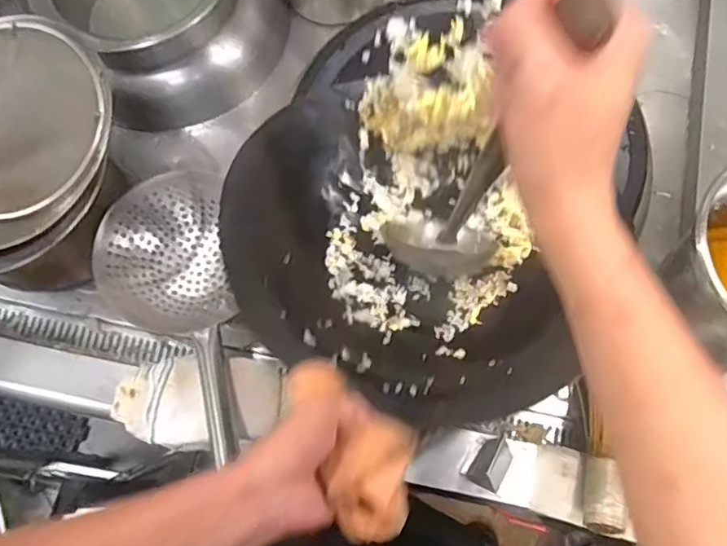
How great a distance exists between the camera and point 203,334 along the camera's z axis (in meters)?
0.771

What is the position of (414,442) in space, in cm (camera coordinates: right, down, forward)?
(4.0, 12.6, 42.5)

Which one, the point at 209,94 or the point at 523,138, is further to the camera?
the point at 209,94

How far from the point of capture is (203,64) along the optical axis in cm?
95.9

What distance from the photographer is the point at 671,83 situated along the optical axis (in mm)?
906

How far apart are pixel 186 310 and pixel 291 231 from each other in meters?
0.269

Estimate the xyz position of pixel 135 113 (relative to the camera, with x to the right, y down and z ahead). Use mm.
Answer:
(-331, -235, 921)

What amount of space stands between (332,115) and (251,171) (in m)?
0.134

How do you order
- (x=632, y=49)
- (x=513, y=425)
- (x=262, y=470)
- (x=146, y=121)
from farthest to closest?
(x=146, y=121), (x=513, y=425), (x=262, y=470), (x=632, y=49)

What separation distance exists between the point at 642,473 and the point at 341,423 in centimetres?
23.9

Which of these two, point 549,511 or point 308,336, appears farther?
point 549,511

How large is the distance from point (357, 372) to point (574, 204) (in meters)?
0.374

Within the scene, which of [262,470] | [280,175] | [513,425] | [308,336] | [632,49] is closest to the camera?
[632,49]

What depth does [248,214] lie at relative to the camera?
62.9 centimetres

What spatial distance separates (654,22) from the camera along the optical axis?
3.130 feet

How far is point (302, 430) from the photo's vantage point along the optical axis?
1.361 ft

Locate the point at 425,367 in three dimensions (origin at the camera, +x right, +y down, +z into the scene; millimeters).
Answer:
(70, 103, 616)

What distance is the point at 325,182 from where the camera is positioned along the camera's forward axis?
27.96 inches

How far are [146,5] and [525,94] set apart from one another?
0.924 m

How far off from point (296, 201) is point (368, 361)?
0.679ft

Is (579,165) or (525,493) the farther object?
(525,493)

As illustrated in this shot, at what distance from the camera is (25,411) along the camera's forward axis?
5.315 feet

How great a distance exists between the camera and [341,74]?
0.812 metres
